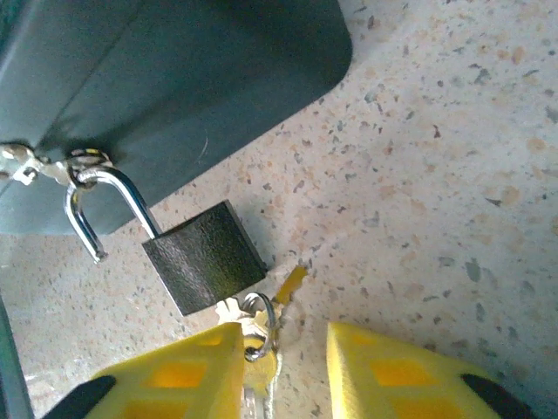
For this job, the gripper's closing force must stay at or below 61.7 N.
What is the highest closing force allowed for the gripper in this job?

The highest closing force allowed is 61.7 N.

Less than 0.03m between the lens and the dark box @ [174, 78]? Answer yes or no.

No.

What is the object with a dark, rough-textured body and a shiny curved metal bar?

A padlock

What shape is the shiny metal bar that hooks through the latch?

It is U-shaped, like a hook with one end free.

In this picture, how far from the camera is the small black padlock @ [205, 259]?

Close to 0.11m.

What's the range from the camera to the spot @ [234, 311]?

Close to 0.12m.

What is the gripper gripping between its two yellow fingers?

Nothing, the fingers are apart

